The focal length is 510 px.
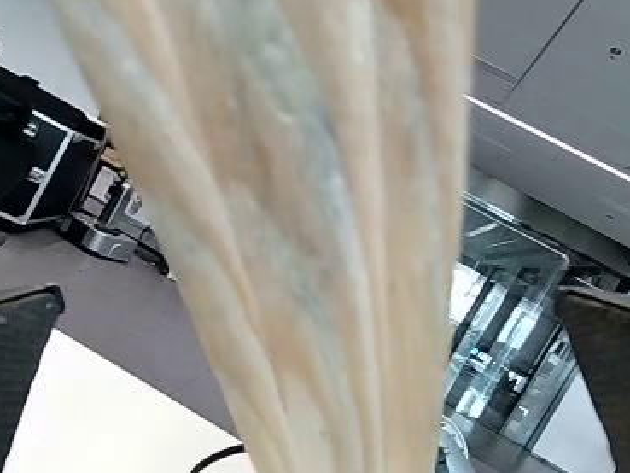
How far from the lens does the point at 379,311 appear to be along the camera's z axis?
71 millimetres

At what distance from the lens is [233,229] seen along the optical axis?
0.211 ft

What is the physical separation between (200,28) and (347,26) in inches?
0.62

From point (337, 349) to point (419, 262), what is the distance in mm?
17

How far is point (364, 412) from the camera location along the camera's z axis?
0.080 meters

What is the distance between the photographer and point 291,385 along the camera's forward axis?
7.7 centimetres

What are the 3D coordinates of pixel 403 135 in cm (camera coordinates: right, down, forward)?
(1.0, -1.2, 6.2)

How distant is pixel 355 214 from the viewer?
0.063m

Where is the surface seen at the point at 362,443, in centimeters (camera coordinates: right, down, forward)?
(0.9, 3.8, 9.3)

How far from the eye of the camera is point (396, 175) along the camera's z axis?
6.4cm

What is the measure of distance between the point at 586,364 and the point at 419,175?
0.145 feet

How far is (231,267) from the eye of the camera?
6.7cm

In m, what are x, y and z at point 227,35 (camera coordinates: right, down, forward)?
(-0.009, -0.021, 0.055)

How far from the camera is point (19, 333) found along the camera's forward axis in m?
0.071

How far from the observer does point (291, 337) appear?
2.82 inches

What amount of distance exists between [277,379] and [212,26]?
0.049m
